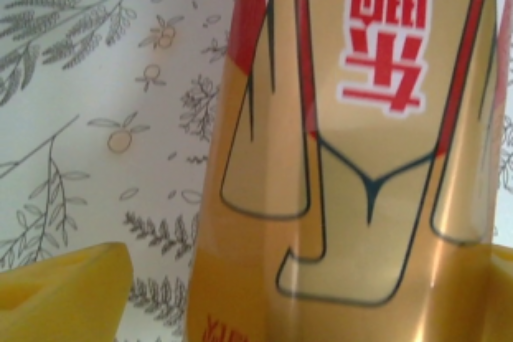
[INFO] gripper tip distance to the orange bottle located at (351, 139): 5.0 centimeters
